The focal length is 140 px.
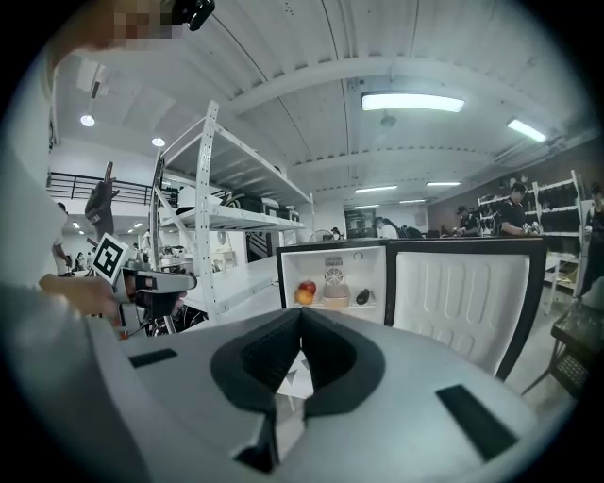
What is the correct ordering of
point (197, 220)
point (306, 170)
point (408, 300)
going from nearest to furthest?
point (408, 300)
point (197, 220)
point (306, 170)

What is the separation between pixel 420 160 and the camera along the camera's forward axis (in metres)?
2.551

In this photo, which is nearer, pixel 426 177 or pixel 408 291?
pixel 408 291

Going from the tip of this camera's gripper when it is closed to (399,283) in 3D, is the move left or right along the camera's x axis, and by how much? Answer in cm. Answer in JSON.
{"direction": "right", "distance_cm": 30.2}

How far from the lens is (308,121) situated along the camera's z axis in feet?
5.556

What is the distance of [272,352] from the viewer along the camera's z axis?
6.6 centimetres

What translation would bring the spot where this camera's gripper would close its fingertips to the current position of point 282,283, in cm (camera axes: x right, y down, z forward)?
(-6.6, 12.1, 43.7)

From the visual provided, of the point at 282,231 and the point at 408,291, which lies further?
the point at 282,231

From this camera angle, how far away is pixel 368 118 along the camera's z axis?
62.22 inches

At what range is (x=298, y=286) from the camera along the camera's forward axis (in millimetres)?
688

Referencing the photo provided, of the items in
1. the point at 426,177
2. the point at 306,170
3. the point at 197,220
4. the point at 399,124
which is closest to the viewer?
the point at 197,220

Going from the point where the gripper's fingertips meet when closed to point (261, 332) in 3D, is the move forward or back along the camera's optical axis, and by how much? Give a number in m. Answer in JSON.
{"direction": "back", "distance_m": 0.042}

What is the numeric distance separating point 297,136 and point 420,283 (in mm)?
2522

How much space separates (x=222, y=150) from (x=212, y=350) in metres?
0.992

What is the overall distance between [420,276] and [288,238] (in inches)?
90.03

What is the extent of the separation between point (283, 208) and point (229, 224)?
2.673 ft

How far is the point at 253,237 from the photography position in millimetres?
4792

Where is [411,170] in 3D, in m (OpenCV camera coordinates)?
(3.021, -1.886, 3.086)

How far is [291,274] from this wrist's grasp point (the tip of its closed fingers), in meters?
0.505

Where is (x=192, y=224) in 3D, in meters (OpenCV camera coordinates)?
(-0.812, -0.106, 0.906)

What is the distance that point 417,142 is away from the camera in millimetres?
1975

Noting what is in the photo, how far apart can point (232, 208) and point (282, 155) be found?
2.429 metres

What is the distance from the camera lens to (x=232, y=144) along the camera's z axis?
675 mm

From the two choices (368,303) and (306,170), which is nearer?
(368,303)

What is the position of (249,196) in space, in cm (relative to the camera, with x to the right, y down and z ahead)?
(-40.4, -33.3, 105.3)

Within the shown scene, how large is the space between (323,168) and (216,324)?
10.820ft

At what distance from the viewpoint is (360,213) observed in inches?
205.75
